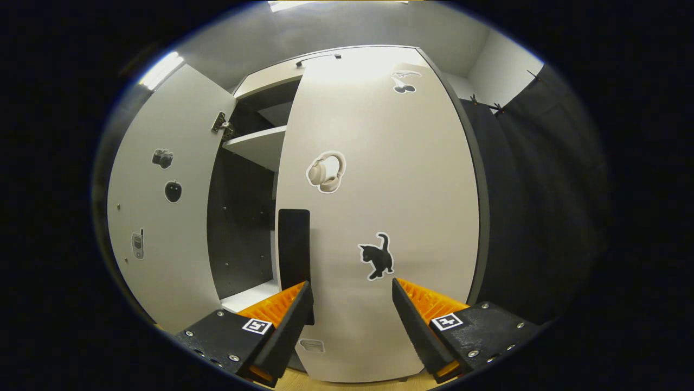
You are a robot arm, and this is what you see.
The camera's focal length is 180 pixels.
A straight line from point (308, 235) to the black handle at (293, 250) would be 2.4 cm long.
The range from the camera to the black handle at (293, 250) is 16.1 cm.
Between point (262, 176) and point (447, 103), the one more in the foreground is point (447, 103).
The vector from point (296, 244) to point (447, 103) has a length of 30.4 cm.
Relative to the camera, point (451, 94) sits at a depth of 20.2 cm.
